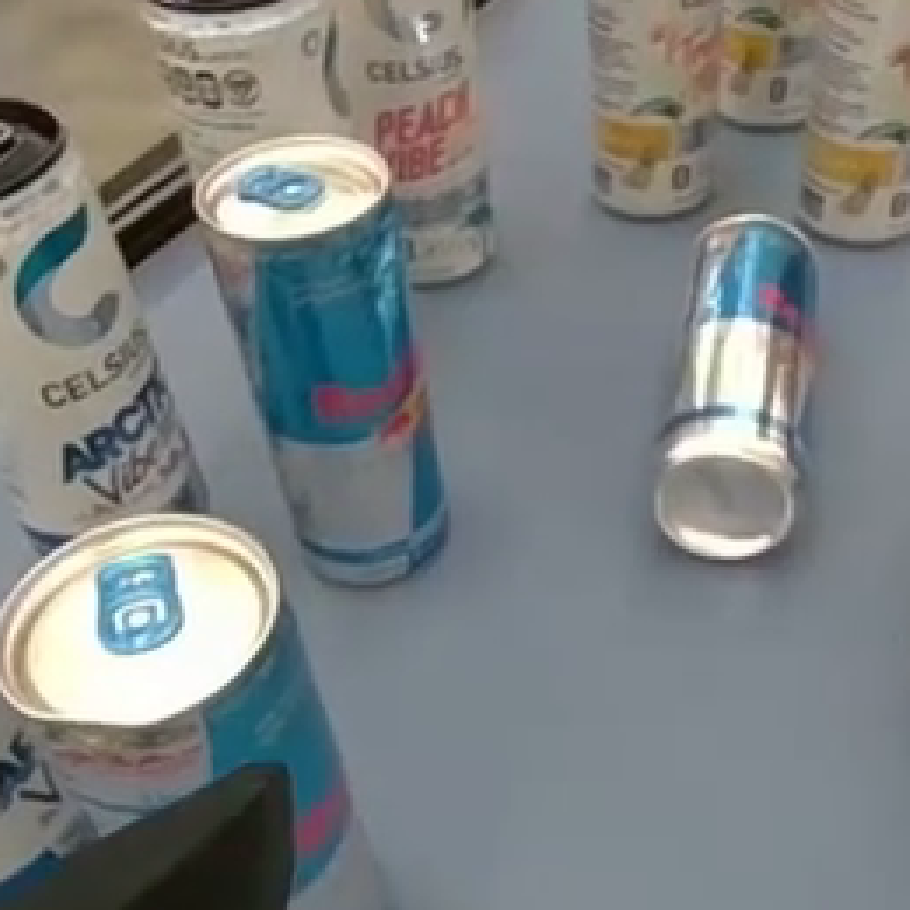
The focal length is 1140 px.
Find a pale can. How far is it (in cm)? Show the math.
Position in the image: (638, 187)
Opposite edges: (593, 96), (715, 96)
Size in pixels = 715 − 593 = 122 px
True size ≈ 5.1 cm
Depth = focal length × true size / size in pixels = 1140 × 5.1 / 122 = 47.7 cm
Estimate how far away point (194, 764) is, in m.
0.192
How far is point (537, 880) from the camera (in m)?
0.313
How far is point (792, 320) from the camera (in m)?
0.394
